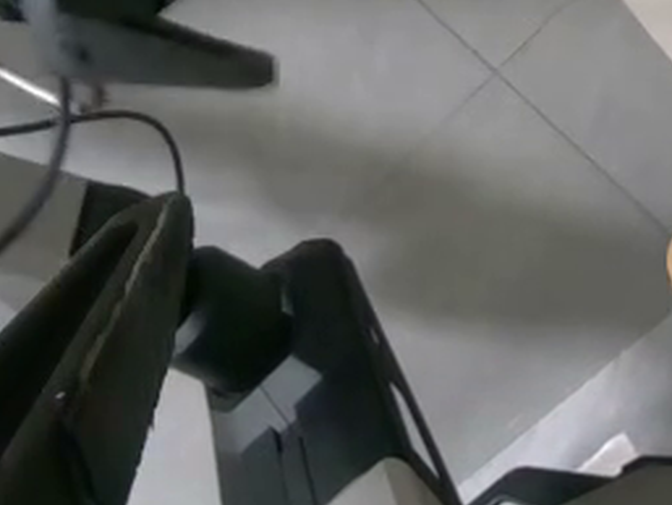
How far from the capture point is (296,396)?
23.09 inches

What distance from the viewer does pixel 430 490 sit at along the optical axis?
48.1cm

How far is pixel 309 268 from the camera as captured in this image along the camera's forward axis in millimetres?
640

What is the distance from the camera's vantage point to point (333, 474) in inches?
20.77

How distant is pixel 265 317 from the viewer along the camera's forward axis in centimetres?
60.4

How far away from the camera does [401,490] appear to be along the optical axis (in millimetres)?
477
